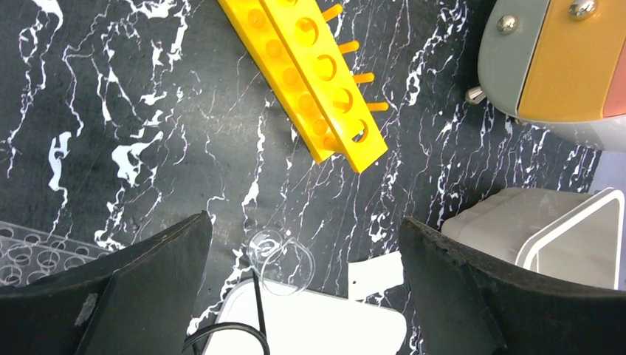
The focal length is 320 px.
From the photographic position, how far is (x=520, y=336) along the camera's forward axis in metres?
0.064

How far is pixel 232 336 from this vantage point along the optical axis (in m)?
0.371

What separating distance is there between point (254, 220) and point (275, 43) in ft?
0.620

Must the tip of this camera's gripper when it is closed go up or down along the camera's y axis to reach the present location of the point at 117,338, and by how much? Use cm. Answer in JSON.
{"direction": "down", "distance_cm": 2.1}

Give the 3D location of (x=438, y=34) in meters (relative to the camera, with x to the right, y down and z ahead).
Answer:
(0.174, -0.195, 0.422)

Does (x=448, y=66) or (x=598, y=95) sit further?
(x=448, y=66)

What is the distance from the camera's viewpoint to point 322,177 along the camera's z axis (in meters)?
0.388

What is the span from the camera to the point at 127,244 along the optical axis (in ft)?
1.017

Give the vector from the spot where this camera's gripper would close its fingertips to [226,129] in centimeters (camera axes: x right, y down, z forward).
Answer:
(-8.1, -7.1, 18.0)

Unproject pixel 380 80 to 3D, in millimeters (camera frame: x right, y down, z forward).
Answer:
(91, -125, 397)

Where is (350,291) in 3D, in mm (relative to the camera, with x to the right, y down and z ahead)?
(59, 152, 439)

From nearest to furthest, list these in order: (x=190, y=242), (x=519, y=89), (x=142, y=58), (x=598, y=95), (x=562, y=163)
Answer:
(x=190, y=242) → (x=142, y=58) → (x=598, y=95) → (x=519, y=89) → (x=562, y=163)

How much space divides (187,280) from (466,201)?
0.492m

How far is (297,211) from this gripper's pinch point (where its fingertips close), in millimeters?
234

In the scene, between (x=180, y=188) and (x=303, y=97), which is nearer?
(x=180, y=188)

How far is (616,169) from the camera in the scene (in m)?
0.655

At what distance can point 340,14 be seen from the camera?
0.358 metres

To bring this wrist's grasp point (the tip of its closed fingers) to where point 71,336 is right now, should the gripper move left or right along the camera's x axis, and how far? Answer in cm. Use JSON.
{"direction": "left", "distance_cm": 4.5}

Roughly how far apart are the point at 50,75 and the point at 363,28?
314 mm

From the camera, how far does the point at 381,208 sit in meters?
0.437

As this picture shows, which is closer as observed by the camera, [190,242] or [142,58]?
[190,242]

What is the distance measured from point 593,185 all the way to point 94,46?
899mm

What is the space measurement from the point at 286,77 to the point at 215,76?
0.231 ft

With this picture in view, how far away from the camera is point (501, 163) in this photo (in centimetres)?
52.9

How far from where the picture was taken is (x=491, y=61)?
0.412 metres

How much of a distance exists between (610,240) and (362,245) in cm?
35.6

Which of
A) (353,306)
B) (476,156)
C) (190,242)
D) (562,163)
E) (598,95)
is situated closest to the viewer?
(190,242)
